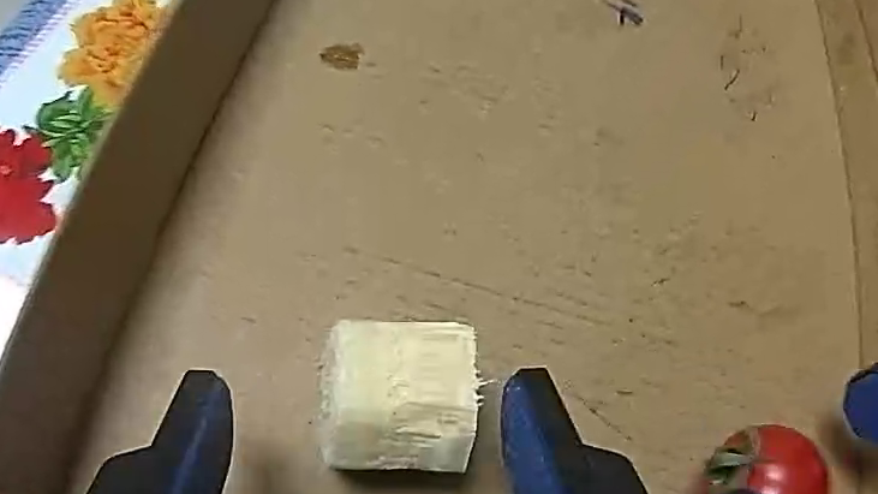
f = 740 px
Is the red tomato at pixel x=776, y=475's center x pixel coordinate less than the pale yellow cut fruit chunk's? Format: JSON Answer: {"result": "no"}
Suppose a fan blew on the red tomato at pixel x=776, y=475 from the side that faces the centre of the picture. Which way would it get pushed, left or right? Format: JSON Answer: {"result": "right"}
